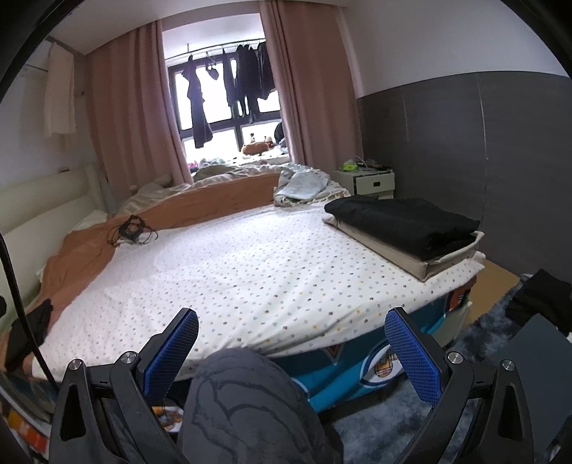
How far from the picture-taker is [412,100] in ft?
3.97

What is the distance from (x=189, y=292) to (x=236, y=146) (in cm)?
241.0

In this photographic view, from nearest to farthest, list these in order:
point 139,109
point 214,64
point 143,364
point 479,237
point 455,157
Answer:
point 143,364, point 479,237, point 455,157, point 139,109, point 214,64

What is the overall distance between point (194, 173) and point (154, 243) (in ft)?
4.34

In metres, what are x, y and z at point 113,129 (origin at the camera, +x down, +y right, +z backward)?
(-0.923, -1.496, -1.384)

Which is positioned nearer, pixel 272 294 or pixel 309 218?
pixel 272 294

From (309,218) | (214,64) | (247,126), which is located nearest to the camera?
(309,218)

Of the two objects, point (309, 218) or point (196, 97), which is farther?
point (196, 97)

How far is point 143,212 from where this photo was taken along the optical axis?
40.80 inches

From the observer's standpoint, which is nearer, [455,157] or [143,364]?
[143,364]

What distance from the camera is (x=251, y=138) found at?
253.1 cm

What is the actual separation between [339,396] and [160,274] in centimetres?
59.8

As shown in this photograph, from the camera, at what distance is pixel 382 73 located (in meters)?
1.38

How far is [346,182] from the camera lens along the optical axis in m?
1.72

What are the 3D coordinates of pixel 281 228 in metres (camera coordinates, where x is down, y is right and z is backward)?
(-0.012, -0.016, -0.811)

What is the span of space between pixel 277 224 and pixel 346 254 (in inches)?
14.76

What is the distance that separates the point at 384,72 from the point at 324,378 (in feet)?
6.58

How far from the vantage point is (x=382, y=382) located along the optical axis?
419 mm

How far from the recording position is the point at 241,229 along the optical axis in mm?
868

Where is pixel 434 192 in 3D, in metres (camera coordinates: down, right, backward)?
(-0.292, 1.020, -1.300)

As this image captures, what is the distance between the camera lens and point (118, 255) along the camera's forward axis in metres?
0.85

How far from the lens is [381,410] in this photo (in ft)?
1.50

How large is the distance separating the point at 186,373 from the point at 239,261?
363mm
